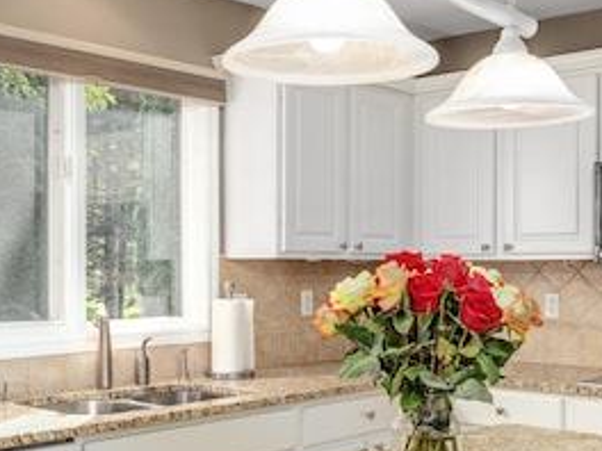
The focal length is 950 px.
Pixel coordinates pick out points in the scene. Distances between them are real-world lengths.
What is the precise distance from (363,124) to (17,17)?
1.58 m

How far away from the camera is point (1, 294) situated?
10.8 feet

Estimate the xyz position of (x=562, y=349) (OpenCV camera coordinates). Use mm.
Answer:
(1203, 576, 4362)

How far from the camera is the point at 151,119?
3.89 m

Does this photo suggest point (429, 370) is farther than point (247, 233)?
No

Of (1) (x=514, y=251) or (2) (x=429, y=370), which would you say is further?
(1) (x=514, y=251)

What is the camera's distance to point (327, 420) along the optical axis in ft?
11.8

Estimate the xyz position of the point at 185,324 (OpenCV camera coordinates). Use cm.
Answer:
(-48, 41, 389)

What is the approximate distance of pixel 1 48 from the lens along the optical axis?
323cm

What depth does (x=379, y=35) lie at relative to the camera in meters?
1.56

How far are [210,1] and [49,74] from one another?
0.90 metres

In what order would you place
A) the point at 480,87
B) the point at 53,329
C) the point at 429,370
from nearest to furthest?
the point at 429,370
the point at 480,87
the point at 53,329

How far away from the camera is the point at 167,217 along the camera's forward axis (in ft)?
12.9

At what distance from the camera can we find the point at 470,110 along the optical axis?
211 cm

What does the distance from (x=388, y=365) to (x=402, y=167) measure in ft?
9.41

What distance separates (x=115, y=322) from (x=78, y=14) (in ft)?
3.79

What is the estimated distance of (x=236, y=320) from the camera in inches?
150

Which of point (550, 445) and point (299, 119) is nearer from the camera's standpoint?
point (550, 445)

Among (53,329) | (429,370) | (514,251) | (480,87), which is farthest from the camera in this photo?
(514,251)

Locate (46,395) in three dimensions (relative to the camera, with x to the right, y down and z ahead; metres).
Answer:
(-0.90, 0.60, 3.30)

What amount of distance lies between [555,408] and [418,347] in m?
2.30

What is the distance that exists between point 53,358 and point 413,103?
2.11 m

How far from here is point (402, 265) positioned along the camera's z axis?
1.63m
